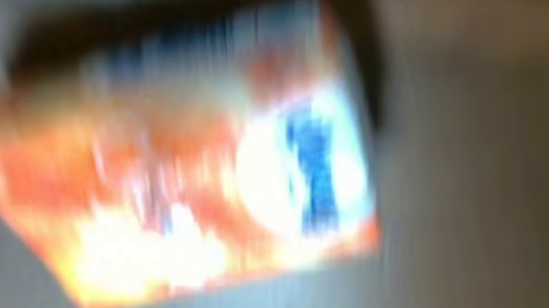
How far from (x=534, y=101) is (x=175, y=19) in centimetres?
8.6

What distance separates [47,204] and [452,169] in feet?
0.316

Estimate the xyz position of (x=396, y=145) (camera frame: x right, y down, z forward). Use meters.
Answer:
(0.031, -0.002, 0.138)

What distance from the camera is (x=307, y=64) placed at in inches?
3.73

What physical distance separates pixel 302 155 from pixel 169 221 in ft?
0.099

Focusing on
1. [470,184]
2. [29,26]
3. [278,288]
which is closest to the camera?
[29,26]

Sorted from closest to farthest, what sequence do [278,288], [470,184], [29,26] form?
1. [29,26]
2. [470,184]
3. [278,288]

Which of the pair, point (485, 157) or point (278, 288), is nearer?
point (485, 157)

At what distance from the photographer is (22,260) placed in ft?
0.543

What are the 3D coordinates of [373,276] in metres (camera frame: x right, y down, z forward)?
(0.032, 0.039, 0.171)

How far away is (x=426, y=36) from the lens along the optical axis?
11.9cm

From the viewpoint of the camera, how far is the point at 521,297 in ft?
0.583

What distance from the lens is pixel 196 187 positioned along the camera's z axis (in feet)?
0.349

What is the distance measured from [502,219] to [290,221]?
7.7 cm

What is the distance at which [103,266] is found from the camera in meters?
0.120

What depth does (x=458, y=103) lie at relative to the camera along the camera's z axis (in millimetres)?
130

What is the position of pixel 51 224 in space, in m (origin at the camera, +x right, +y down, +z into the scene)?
(-0.043, 0.014, 0.112)

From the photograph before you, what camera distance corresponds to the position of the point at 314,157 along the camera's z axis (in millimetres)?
103

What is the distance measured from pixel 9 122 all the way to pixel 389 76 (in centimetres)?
7.7

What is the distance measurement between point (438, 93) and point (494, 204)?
44mm

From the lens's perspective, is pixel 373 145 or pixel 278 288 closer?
pixel 373 145

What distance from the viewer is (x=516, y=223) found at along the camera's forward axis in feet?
0.509

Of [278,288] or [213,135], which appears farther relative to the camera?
[278,288]
